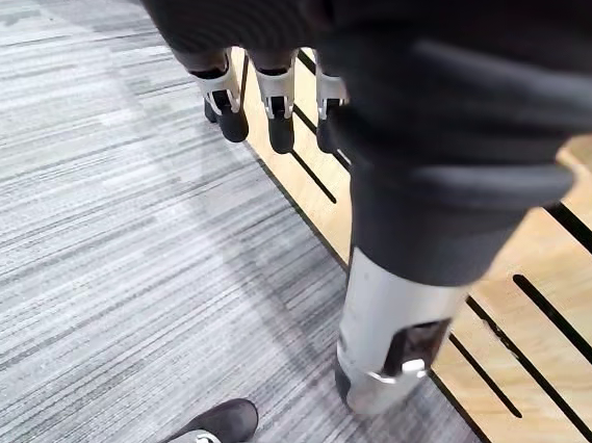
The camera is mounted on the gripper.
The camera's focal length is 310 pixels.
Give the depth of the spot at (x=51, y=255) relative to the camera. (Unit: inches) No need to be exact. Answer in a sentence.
The image puts the spot at (x=51, y=255) at a depth of 23 inches.

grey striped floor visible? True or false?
True

